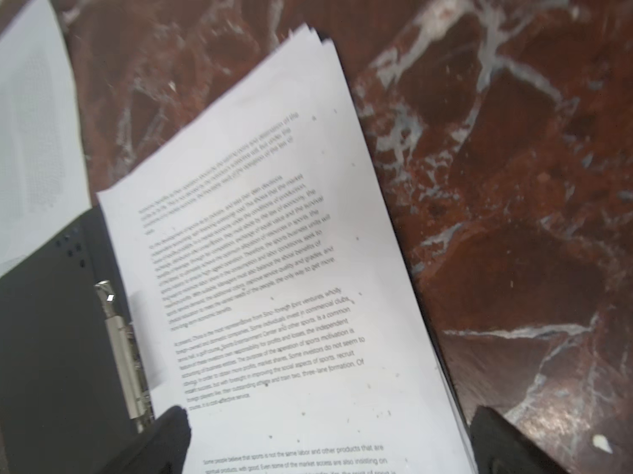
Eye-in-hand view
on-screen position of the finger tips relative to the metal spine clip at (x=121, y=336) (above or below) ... below
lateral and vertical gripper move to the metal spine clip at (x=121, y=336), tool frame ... left 14.6 centimeters and down 5.4 centimeters
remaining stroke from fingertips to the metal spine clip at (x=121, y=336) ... 10.1 centimeters
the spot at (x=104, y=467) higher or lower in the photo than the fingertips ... lower
